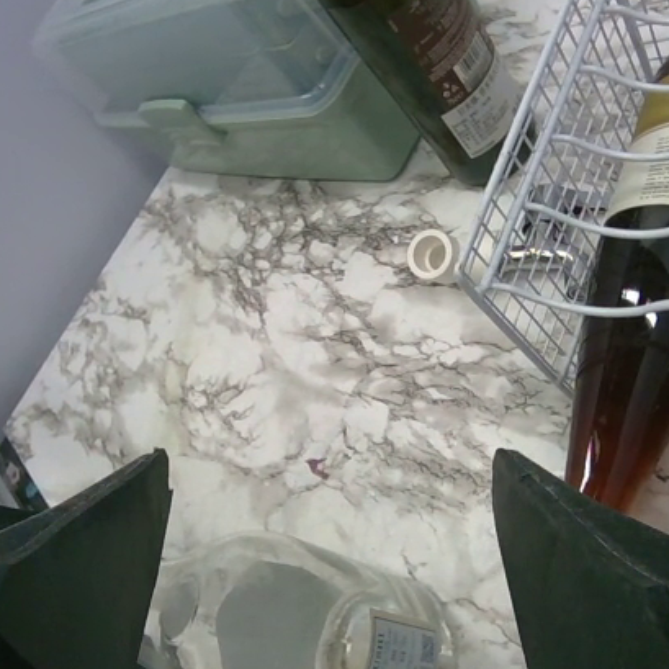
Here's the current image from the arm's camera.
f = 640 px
To bring the wine rack at [529, 259] to the horizontal middle of the image, push it to the left.
The dark green bottle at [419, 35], compared to the wine rack at [529, 259], appears on the left side in the image.
Vertical direction in the photo, the wine rack at [529, 259] to the dark green bottle: up.
